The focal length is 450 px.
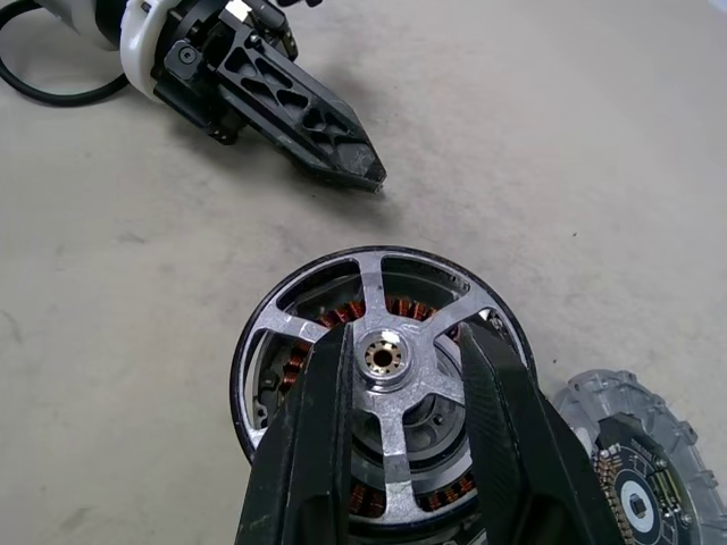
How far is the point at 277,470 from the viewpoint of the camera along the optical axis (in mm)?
65

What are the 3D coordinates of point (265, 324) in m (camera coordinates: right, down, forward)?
(-0.022, 0.013, 0.109)

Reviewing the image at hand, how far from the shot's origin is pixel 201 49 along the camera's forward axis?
180 mm

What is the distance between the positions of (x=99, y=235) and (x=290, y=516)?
0.151 m

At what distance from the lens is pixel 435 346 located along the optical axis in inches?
4.30

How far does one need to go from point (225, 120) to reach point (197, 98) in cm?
1.5

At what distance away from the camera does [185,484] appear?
12.6cm

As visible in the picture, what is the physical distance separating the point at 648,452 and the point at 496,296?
79 mm

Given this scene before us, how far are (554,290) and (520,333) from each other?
0.366ft

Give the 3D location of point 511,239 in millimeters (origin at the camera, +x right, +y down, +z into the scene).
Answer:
(79, -17, 228)

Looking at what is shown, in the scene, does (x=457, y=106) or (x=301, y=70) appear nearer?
(x=301, y=70)

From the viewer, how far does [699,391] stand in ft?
0.628

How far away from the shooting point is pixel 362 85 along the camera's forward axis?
28.7cm

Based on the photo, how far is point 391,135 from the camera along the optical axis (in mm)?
260

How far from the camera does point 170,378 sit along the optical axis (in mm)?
144

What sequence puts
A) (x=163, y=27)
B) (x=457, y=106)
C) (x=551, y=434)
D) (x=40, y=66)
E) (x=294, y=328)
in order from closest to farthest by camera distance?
1. (x=551, y=434)
2. (x=294, y=328)
3. (x=163, y=27)
4. (x=40, y=66)
5. (x=457, y=106)

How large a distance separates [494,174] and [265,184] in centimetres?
13.4

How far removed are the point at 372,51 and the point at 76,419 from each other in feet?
0.951

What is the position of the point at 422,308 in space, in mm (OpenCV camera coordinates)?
(17, 10, 118)

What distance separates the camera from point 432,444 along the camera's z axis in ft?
0.326

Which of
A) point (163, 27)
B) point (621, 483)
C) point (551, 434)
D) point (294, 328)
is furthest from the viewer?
point (163, 27)

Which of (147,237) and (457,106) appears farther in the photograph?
(457,106)

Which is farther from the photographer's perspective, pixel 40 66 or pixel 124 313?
pixel 40 66
